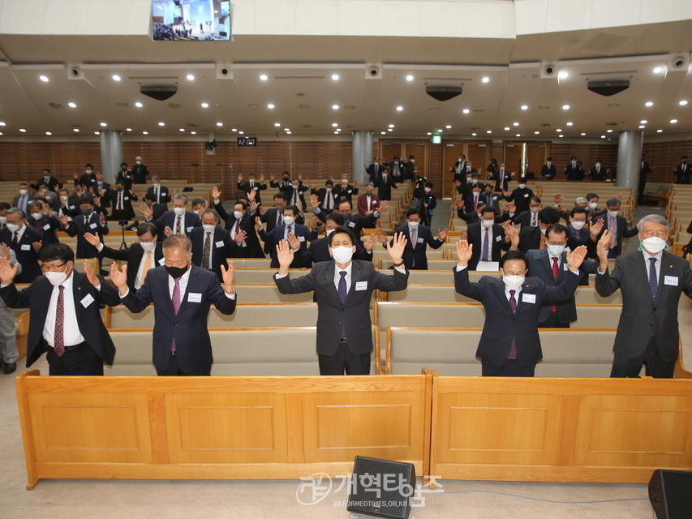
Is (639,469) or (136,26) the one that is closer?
(639,469)

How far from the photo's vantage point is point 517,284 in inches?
135

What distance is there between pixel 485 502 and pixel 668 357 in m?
1.57

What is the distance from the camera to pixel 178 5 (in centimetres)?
1017

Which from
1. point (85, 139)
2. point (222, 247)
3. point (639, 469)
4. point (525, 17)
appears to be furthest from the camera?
point (85, 139)

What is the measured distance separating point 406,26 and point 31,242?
7.89 meters

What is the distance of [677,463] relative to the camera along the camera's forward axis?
3190 millimetres

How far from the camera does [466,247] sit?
3.49 metres

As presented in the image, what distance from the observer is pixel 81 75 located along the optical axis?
12.3 metres

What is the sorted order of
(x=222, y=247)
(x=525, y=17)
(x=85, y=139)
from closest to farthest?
(x=222, y=247), (x=525, y=17), (x=85, y=139)

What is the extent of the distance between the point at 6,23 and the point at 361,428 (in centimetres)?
1173

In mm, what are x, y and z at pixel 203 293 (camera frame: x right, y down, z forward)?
(-976, 231, 3524)

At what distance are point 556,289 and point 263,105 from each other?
42.1 feet

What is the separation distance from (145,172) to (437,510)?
56.4 feet

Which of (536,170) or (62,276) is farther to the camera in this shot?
(536,170)

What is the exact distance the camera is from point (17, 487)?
338 centimetres

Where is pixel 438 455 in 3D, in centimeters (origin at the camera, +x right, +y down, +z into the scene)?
(60, 126, 329)

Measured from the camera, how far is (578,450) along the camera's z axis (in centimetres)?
322

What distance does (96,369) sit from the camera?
12.2ft

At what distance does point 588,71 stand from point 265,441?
449 inches

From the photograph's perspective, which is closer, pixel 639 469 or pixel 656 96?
pixel 639 469

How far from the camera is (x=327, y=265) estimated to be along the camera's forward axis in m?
3.64

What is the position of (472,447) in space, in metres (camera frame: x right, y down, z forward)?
(0.81, 1.20, 3.26)
